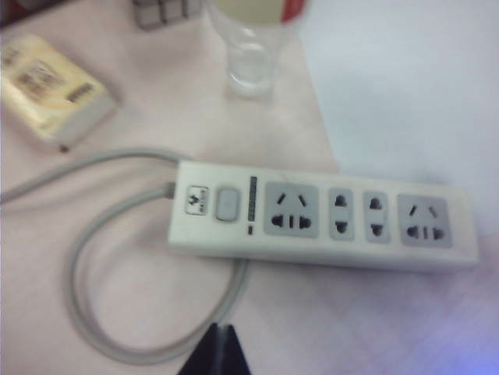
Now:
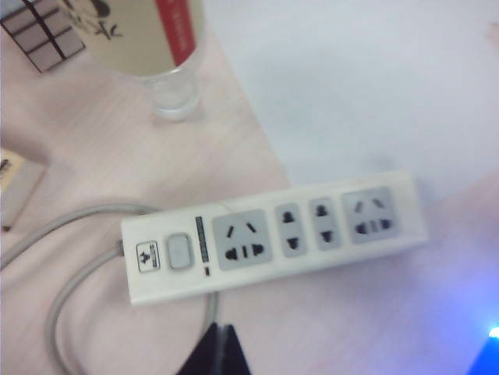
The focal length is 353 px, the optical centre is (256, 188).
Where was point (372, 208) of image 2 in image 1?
[426, 215]
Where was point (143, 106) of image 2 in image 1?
[219, 78]
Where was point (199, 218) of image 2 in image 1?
[255, 178]
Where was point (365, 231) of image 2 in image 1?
[416, 235]
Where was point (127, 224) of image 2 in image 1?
[185, 165]
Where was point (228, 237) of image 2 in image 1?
[278, 203]
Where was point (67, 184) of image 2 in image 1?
[131, 127]
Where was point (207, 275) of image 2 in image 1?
[249, 234]
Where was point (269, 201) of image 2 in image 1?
[325, 181]
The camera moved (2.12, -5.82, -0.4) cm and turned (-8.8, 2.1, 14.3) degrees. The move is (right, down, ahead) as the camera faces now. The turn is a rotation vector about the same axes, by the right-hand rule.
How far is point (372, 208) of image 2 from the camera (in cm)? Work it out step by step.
Match in image 1: (426, 215)
Lens distortion: small
Without the rotation = (426, 215) rotated by (8.8, -2.1, -14.3) degrees = (407, 120)
Disparity in y = 120 - 208 = -88 px
Pixels from centre = 120 - 188 = -68 px
Depth = (focal length * move down - pixels from centre * move ahead) / disparity = (353 * (-5.82) - (-68) * (-0.4)) / (-88) = (-2054.46 - 27.2) / (-88) = -2081.66 / (-88) = 23.7 cm
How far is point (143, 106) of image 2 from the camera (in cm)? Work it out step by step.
Match in image 1: (219, 78)
Lens distortion: small
Without the rotation = (219, 78) rotated by (8.8, -2.1, -14.3) degrees = (168, 30)
Disparity in y = 30 - 106 = -76 px
Pixels from centre = 30 - 188 = -158 px
Depth = (focal length * move down - pixels from centre * move ahead) / disparity = (353 * (-5.82) - (-158) * (-0.4)) / (-76) = (-2054.46 - 63.2) / (-76) = -2117.66 / (-76) = 27.9 cm
